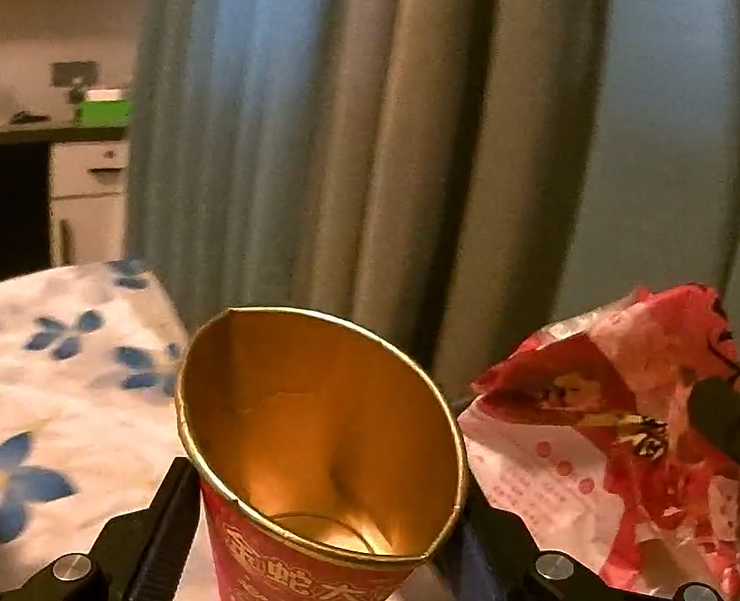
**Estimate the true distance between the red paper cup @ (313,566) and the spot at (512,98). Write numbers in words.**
thirty-seven centimetres

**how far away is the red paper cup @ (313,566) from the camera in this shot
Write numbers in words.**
eight centimetres

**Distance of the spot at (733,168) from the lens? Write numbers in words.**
twenty-eight centimetres

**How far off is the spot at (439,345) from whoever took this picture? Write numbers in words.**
forty-six centimetres

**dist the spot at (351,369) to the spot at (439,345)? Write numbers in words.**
thirty-three centimetres

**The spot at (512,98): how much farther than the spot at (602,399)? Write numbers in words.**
twenty-two centimetres

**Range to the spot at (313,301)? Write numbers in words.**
fifty-five centimetres

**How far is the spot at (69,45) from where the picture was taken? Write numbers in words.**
one hundred forty-eight centimetres

